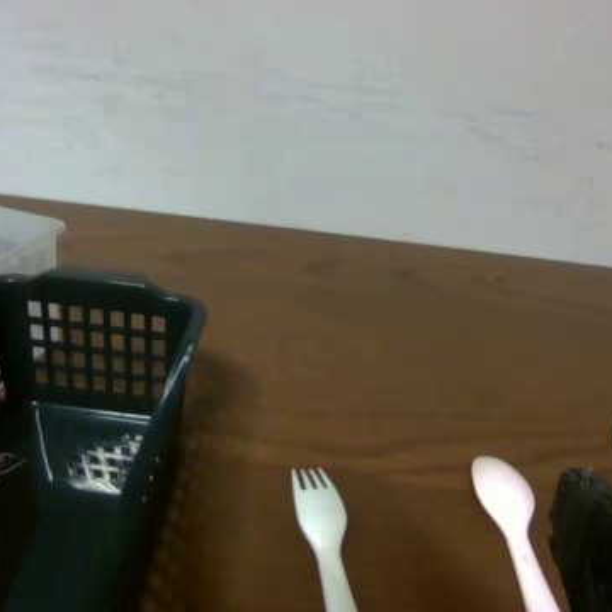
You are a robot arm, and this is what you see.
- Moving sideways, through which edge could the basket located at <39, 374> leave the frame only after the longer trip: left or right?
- Right
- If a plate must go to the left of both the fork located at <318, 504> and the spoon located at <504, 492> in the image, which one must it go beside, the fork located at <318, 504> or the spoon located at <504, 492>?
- The fork
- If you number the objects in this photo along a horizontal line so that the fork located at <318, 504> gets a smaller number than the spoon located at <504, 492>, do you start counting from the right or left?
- Left
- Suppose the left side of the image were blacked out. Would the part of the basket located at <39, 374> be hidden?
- Yes
